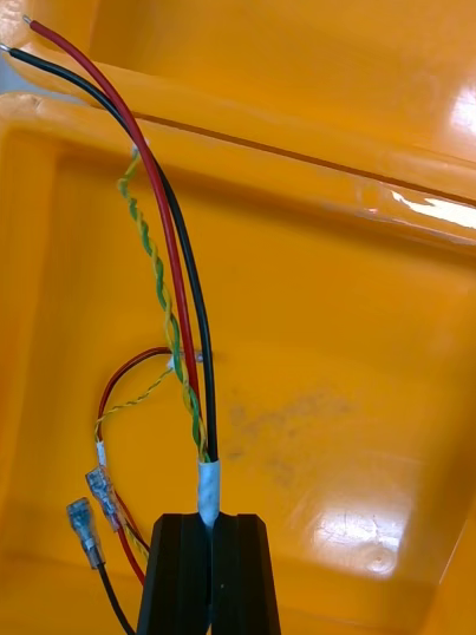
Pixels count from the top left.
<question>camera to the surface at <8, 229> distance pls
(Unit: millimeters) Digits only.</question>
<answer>210</answer>
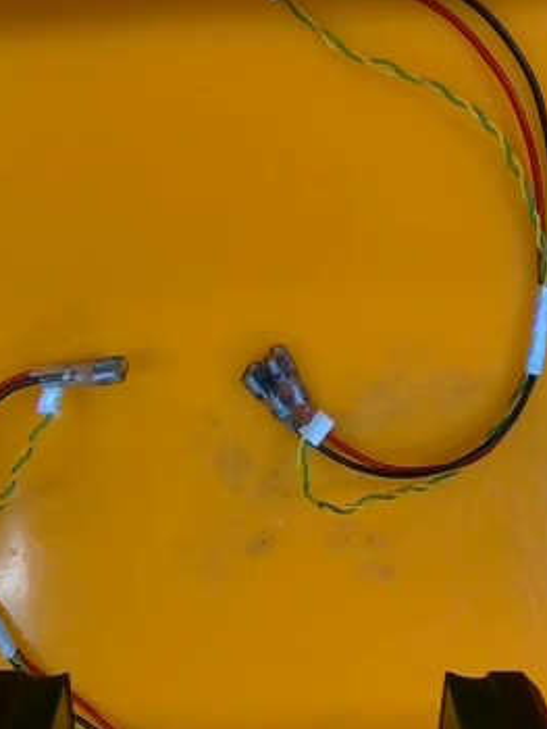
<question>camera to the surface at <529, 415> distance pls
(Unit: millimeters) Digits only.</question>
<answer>229</answer>
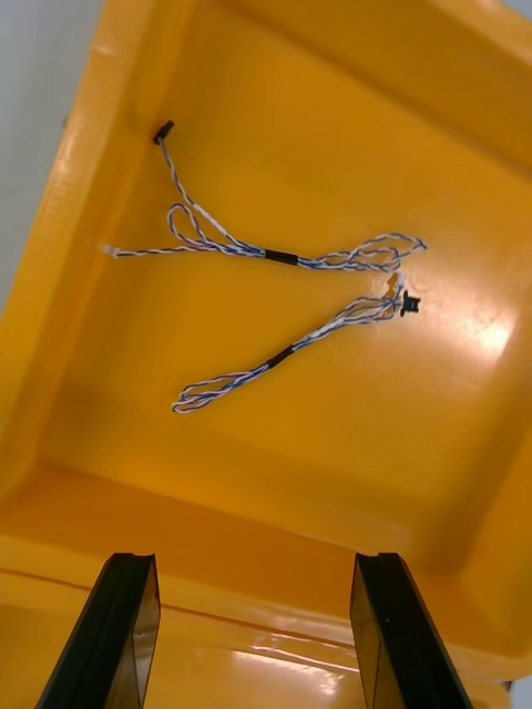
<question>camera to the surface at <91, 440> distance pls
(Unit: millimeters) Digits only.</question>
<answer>252</answer>
